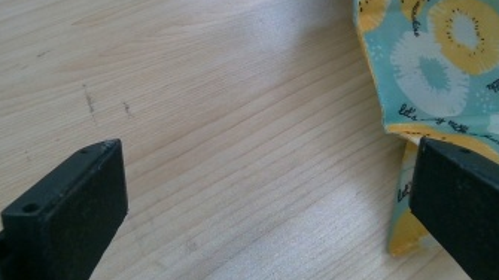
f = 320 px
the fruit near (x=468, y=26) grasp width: 4cm.
